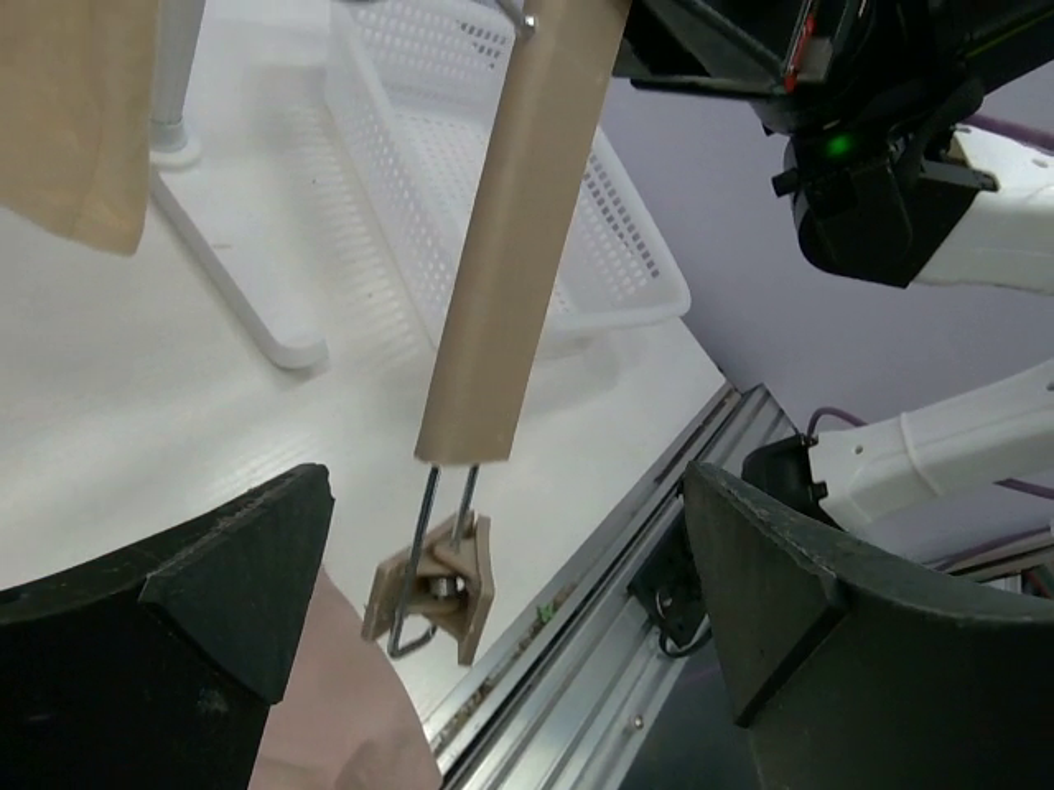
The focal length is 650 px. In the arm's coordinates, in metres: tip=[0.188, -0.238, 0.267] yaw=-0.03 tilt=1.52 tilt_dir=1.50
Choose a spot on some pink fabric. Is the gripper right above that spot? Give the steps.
Pink fabric: at (346, 731)
Going straight down, the gripper lands at: (439, 523)
Gap right in the picture ≈ 0.069 m (measured in the arm's xy plane; from this camera angle, the point appears left of the landing spot)
Gap up in the picture ≈ -0.016 m
Picture right, in the arm's axes = (cos(yaw), sin(yaw)) = (cos(-0.03), sin(-0.03)) = (1.000, -0.030)
Picture up, in the arm's axes = (-sin(yaw), cos(yaw)) = (0.030, 1.000)
Move = gap right · picture right + gap up · picture up = 0.069 · (1.000, -0.030) + (-0.016) · (0.030, 1.000) = (0.069, -0.018) m
New position = tip + move = (0.188, -0.238) + (0.069, -0.018) = (0.257, -0.256) m
Length of the move = √(0.069² + (-0.018)²) = 0.071 m
Lined up (within 0.02 m)? 0.071 ≥ 0.02, so no
